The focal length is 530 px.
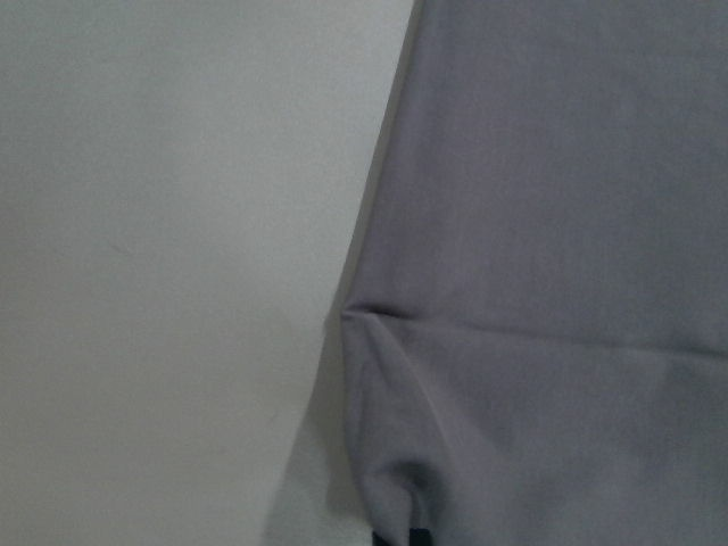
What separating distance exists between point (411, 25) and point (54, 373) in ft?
0.59

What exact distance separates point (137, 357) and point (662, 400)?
7.60 inches

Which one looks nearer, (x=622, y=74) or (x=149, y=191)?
(x=149, y=191)

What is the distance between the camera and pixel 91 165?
184mm

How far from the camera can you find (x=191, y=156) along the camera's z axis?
7.42 inches

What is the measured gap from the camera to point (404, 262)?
192 mm

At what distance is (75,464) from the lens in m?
0.18

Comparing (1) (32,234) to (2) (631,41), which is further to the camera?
(2) (631,41)

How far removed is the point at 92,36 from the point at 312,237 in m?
0.10

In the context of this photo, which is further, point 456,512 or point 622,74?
point 622,74

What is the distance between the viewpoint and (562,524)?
0.19 m

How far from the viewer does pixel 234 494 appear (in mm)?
183

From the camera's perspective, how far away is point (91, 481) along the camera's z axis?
0.18 m

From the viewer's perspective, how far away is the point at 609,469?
0.19 m

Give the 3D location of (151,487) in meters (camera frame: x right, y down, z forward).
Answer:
(-0.072, 0.072, 0.180)

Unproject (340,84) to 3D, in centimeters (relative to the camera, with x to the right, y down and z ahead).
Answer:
(-0.9, -7.1, 19.7)

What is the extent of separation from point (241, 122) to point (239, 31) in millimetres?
34

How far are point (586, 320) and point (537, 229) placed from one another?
3.9cm

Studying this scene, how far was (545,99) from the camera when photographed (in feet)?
0.68

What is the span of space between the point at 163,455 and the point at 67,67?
0.14 meters

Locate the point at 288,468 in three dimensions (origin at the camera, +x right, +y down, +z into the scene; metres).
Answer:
(-0.027, 0.067, 0.186)
